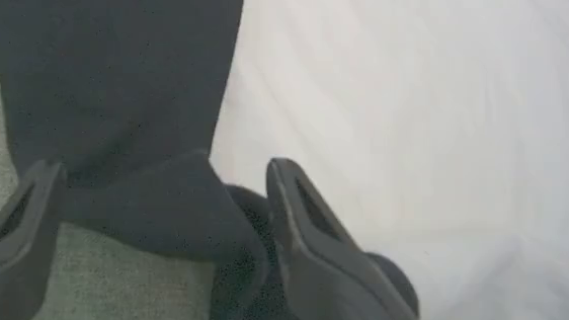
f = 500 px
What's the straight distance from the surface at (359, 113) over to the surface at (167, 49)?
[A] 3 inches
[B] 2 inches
[A]
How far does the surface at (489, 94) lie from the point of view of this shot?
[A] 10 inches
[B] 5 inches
[A]
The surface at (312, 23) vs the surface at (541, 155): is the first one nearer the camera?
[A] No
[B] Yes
[B]
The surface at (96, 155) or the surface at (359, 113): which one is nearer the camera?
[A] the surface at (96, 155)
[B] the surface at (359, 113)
[A]
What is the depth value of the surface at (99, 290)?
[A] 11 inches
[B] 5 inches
[B]
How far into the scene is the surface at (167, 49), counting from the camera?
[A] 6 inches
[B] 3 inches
[A]
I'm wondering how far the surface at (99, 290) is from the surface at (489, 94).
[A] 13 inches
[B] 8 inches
[B]
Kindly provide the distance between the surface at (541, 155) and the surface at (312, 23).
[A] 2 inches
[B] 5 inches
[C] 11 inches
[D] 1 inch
[B]
